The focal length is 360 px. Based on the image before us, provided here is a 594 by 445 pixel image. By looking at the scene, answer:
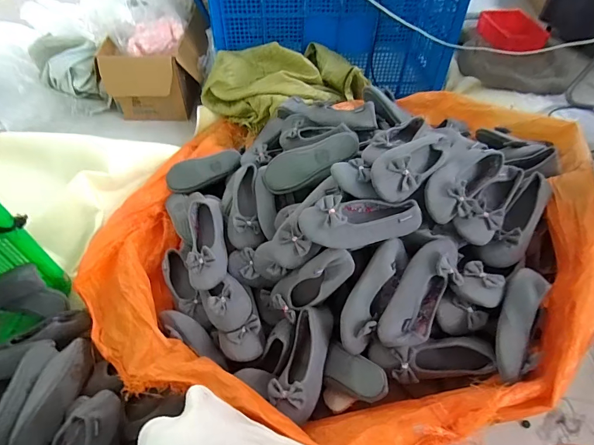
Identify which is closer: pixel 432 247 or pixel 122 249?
pixel 432 247

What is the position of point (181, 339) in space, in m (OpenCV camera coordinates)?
(-0.253, 0.256, 0.791)

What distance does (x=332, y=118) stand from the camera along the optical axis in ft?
3.34

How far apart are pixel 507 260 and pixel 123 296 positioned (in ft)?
2.76

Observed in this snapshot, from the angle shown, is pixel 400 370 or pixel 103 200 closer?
pixel 400 370

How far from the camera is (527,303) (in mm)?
669

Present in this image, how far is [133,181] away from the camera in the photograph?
1230 mm

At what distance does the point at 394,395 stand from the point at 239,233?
482 mm

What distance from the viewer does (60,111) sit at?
1.57 meters

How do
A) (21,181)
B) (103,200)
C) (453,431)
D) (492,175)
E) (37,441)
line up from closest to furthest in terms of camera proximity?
1. (453,431)
2. (37,441)
3. (492,175)
4. (103,200)
5. (21,181)

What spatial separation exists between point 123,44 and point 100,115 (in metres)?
0.34

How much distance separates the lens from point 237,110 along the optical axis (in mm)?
1340

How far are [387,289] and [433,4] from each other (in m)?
1.28

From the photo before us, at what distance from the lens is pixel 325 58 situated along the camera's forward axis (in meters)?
1.42

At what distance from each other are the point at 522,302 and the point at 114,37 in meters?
1.67

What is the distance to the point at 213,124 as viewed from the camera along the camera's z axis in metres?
1.39

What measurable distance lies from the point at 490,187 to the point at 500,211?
0.07m

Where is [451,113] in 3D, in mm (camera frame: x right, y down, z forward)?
(543, -386, 1274)

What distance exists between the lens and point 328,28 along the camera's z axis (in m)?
1.47

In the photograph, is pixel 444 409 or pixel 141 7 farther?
pixel 141 7

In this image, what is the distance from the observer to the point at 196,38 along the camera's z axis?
1.69m

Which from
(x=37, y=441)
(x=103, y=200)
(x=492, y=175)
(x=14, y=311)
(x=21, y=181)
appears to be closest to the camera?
(x=37, y=441)

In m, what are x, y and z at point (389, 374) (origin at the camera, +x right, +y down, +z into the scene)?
(0.175, 0.289, 0.687)
